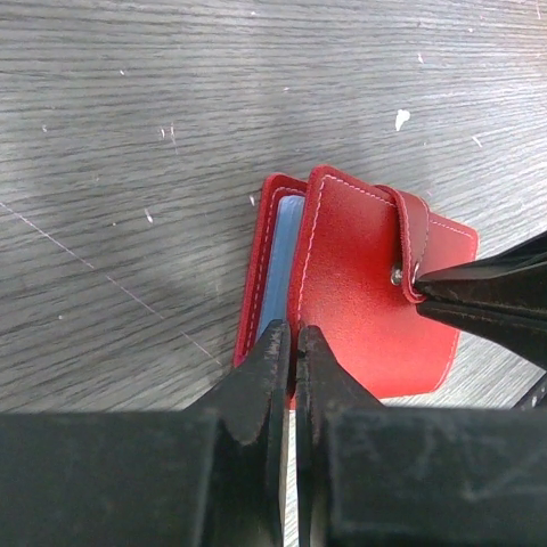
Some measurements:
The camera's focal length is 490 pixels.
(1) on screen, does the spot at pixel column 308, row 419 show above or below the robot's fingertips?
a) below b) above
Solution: a
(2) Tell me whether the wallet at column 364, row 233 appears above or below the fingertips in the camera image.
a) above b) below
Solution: a
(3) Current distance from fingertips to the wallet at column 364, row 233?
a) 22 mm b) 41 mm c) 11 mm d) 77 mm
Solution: b
